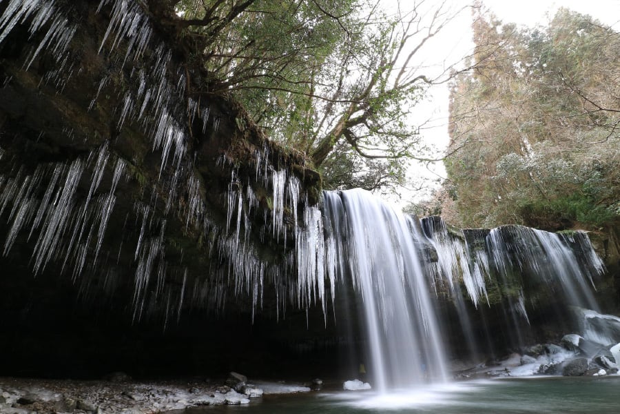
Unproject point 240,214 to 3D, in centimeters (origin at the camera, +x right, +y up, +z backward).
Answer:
(-137, -16, -624)

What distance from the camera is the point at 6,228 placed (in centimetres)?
488

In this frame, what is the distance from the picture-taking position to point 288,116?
982 centimetres

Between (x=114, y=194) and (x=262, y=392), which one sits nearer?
(x=114, y=194)

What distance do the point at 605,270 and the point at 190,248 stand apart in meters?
14.5

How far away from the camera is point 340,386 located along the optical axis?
920cm

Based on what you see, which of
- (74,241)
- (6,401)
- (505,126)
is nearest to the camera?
(6,401)

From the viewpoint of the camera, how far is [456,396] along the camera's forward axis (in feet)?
22.8

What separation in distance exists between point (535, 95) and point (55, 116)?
823 inches

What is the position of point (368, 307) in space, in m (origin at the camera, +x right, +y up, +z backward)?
(1.65, -2.84, -8.92)

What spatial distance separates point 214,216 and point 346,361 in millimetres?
7442

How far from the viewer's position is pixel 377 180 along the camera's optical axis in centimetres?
1266

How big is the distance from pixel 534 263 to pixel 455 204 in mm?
7747

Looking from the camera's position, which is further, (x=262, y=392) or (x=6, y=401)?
(x=262, y=392)

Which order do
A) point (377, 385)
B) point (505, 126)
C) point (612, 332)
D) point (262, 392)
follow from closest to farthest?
point (262, 392)
point (377, 385)
point (612, 332)
point (505, 126)

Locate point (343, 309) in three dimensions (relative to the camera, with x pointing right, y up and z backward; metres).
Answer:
(0.95, -2.92, -8.98)

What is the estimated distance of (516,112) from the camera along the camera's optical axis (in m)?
17.2

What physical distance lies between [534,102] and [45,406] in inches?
858

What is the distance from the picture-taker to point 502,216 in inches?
592

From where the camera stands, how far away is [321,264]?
755 centimetres

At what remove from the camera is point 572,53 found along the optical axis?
1627cm

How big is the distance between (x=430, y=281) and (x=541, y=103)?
44.6ft

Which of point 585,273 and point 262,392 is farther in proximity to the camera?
point 585,273
